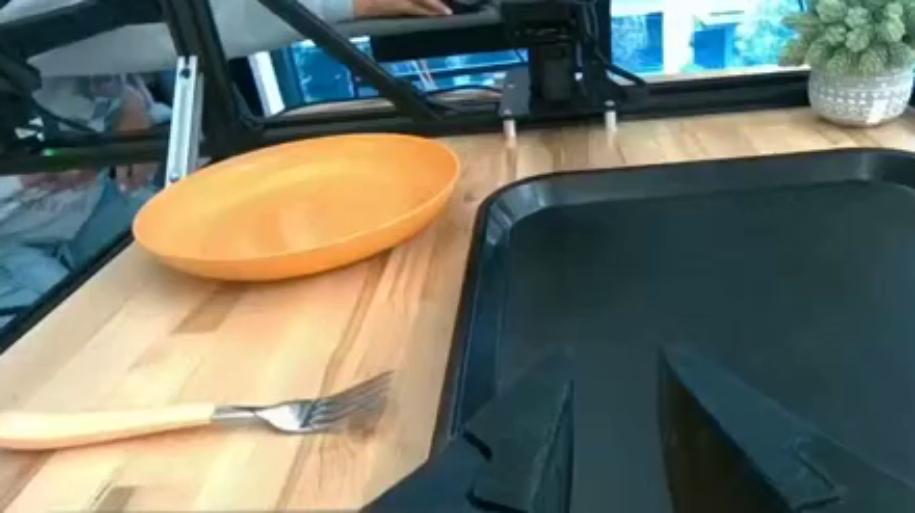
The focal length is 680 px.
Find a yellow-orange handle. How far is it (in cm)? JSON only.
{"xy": [19, 430], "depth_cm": 33.3}
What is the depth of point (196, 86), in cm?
67.8
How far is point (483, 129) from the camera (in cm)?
72.9
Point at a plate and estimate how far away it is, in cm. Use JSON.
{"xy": [288, 212], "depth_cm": 57.3}
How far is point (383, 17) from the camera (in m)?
1.038
